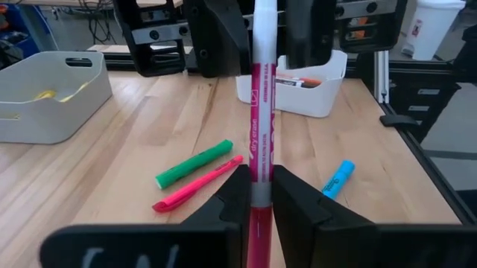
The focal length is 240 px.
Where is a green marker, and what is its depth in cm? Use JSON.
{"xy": [186, 167], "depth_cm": 32.3}
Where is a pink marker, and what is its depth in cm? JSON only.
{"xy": [265, 17], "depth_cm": 10.3}
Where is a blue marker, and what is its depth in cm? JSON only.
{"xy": [332, 189], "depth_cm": 29.1}
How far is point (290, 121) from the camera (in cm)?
42.8
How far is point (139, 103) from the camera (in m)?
0.478
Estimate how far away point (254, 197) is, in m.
0.101
